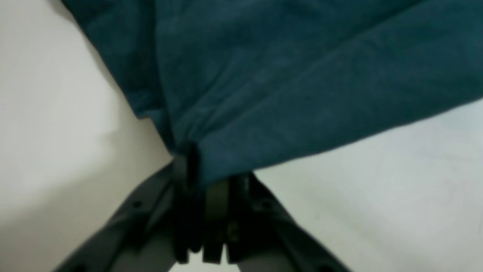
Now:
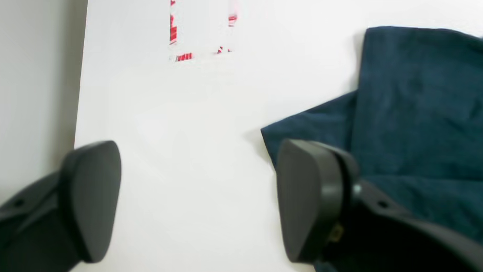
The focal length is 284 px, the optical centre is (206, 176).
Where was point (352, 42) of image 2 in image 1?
out of view
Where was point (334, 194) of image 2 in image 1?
moved
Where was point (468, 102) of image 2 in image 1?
out of view
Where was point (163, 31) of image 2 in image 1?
out of view
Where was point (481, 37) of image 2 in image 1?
out of view
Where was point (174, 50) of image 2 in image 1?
out of view
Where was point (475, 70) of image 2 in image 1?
out of view
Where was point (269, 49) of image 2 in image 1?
out of view
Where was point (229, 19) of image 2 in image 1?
out of view
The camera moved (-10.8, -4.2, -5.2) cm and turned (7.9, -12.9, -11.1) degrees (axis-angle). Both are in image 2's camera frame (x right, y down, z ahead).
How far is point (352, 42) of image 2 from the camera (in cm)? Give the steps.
Same point in image 1: out of view, so can't triangulate
Depth ≈ 25.6 cm
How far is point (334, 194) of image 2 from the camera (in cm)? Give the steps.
Same point in image 1: it moved, so can't triangulate
Depth ≈ 7.4 cm
